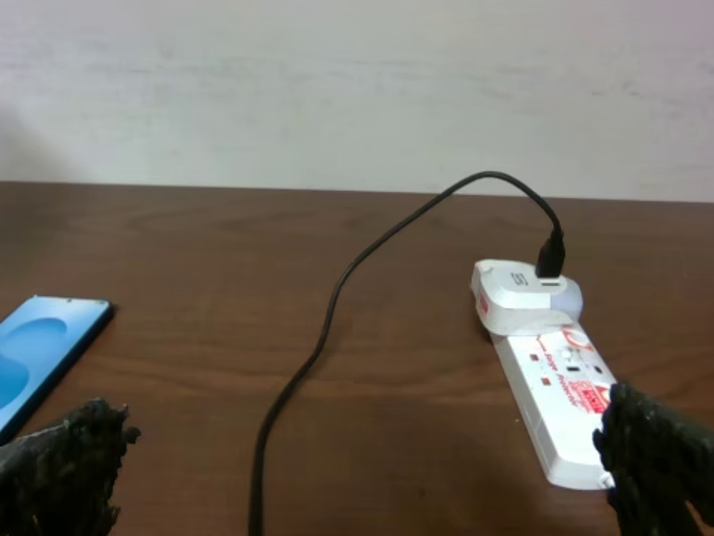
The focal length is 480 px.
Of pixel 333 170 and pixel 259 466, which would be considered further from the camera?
pixel 333 170

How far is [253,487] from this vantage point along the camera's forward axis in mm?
265

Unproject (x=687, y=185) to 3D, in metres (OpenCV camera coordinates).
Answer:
(0.431, -0.107, 0.629)

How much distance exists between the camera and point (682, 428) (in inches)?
2.98

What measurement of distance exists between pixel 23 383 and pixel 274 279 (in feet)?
0.68

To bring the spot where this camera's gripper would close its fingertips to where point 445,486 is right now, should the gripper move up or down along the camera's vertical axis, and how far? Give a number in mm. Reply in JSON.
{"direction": "down", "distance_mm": 88}

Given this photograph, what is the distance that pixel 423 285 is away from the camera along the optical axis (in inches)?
17.40

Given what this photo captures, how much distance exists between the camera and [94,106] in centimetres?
56.0

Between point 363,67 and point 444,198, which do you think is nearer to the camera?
point 363,67

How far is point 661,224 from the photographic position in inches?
22.45

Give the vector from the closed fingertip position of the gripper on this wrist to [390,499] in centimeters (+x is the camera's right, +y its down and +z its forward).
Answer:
(2.0, 9.2, 16.8)

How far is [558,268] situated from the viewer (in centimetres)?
34.8

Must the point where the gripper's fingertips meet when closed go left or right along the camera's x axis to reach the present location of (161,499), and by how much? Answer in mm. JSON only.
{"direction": "left", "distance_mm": 104}

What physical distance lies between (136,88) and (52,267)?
23.3cm

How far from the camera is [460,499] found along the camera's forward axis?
0.27m

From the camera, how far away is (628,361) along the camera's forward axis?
1.198ft

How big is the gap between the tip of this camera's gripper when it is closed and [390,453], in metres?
0.21

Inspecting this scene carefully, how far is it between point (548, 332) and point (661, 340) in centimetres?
11.4

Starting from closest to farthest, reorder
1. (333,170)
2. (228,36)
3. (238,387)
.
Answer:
(238,387) → (228,36) → (333,170)

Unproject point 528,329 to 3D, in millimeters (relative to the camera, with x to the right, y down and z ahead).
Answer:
(122, 44, 344)

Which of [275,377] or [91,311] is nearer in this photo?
[275,377]

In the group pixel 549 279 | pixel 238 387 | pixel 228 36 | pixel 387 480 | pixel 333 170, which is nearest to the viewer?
pixel 387 480

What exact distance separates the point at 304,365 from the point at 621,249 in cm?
37.1

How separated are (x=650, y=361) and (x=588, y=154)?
1.074ft

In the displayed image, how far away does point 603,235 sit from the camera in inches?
21.21

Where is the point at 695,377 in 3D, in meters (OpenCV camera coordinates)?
(0.246, 0.080, 0.352)

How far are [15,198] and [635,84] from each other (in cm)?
74.9
